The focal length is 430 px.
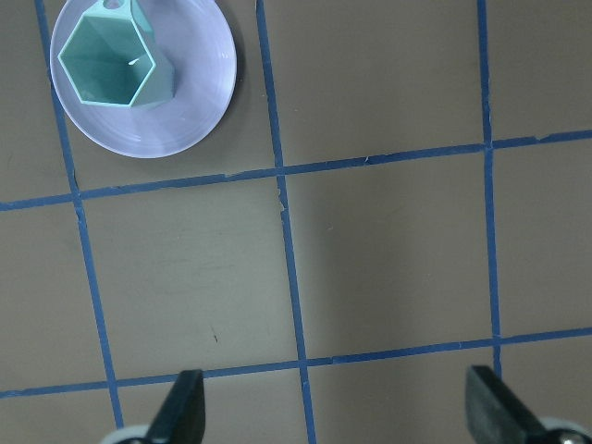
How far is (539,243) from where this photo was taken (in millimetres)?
509

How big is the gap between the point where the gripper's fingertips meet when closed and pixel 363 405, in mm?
426

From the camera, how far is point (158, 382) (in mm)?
540

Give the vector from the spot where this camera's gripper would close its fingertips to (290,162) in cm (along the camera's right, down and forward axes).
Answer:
(-2.1, -12.9, 33.7)

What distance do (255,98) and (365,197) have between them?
0.170 metres

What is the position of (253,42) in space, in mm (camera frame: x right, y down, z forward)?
(-50, -202, 477)

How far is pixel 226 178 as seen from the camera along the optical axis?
50.1 cm

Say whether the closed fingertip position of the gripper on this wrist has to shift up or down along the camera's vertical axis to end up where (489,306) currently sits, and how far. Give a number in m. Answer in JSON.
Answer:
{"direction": "down", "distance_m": 0.043}

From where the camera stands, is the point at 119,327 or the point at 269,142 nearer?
the point at 269,142

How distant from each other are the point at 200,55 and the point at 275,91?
0.300ft

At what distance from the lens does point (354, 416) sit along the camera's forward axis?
0.545 metres

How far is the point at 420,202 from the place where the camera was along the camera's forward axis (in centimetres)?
50.3

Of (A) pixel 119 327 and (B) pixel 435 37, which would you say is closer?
(B) pixel 435 37

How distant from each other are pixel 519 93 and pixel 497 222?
147mm

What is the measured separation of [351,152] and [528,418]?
40.5 cm

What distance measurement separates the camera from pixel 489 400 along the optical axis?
0.126m

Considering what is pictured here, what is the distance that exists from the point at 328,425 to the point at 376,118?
0.385 metres

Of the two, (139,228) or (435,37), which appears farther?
(139,228)

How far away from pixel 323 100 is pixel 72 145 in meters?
0.294

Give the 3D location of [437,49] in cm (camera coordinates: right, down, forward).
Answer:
(15.4, -19.4, 47.6)

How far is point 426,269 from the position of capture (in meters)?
0.515

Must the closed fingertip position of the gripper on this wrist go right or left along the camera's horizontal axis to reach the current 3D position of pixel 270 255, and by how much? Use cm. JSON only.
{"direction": "left", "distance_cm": 4.6}

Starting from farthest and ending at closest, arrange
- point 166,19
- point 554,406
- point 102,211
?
1. point 554,406
2. point 102,211
3. point 166,19

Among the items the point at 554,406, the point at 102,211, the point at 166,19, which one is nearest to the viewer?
the point at 166,19

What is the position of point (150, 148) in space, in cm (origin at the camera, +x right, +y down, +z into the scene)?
(-16.6, -8.5, 48.1)

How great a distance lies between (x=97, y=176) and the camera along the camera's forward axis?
0.502m

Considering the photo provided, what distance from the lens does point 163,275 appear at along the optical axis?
1.704 ft
